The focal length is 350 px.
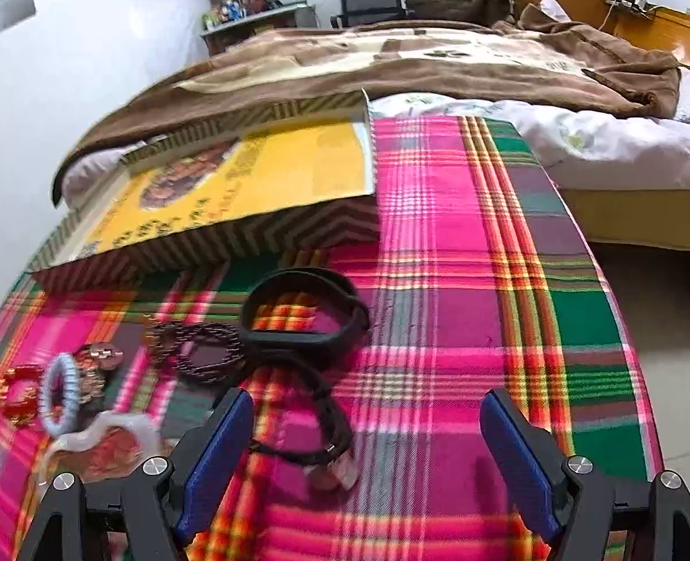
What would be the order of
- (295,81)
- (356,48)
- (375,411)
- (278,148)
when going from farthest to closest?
1. (356,48)
2. (295,81)
3. (278,148)
4. (375,411)

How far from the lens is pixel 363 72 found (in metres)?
0.702

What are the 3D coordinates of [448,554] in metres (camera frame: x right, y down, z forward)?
(0.036, 0.099, 0.094)

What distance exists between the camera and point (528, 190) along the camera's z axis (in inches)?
9.23

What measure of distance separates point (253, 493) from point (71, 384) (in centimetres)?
13.1

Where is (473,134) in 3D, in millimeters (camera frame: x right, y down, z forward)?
(126, -148, 312)

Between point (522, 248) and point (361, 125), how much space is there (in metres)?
0.235

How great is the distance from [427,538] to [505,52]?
49.41 inches

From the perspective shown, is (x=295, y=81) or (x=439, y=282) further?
(x=295, y=81)

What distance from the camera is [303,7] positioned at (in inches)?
73.85

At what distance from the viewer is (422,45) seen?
0.986 meters

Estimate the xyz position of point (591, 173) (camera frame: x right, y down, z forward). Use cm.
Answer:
(40.8, -18.7, 46.3)

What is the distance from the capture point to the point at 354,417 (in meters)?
0.141

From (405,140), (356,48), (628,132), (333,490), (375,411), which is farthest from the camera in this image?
(356,48)

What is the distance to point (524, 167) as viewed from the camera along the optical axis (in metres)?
0.258

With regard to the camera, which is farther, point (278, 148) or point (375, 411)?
point (278, 148)

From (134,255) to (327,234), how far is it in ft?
0.457

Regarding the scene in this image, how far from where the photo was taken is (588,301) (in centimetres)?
15.8

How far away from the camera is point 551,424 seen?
0.120 meters

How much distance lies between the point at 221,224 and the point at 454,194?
0.527 ft

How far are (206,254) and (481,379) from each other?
0.594 feet

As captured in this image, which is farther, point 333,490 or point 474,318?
point 474,318

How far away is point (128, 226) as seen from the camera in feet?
0.966
